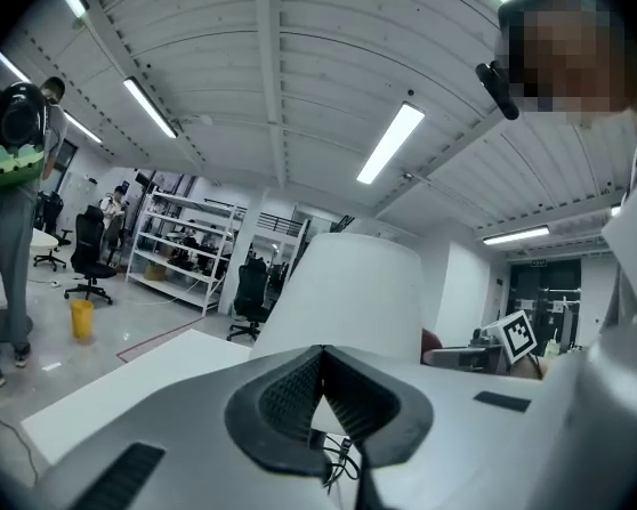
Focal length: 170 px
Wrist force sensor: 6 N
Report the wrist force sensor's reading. 6 N
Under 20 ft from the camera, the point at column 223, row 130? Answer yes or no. yes
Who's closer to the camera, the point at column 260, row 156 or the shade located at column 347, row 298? the shade located at column 347, row 298
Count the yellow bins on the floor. One yellow bin
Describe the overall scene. A wide-angle view from a gripper shows a bright indoor workspace with a white ceiling and long strip lights. A white, tapered object stands just beyond the dark gripper jaws, with office chairs, white shelving and a yellow bin farther back. People are visible around the room, including one at the upper right whose face is pixelated.
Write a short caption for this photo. Gripper facing a white tapered object in a workshop
